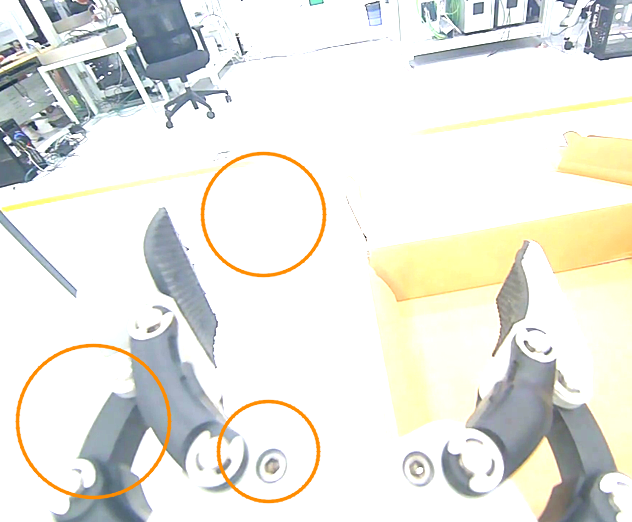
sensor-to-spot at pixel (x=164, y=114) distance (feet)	10
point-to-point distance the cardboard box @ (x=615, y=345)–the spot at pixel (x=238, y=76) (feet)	13
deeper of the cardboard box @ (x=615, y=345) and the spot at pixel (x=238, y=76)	spot at pixel (x=238, y=76)
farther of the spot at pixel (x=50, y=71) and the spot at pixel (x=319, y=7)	spot at pixel (x=319, y=7)
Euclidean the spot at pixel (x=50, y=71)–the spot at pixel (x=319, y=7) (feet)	12
